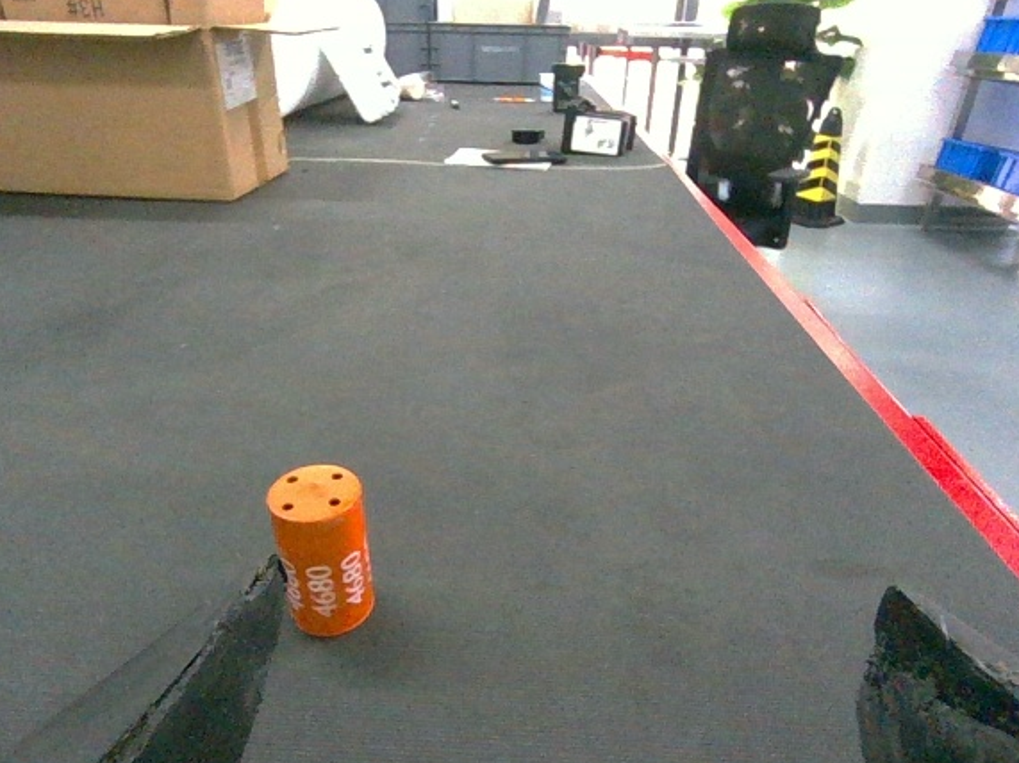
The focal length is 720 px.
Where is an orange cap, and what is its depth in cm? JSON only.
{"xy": [323, 551], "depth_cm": 34.6}
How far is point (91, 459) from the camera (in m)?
0.516
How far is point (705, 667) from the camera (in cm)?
36.7
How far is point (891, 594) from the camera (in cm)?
10.1
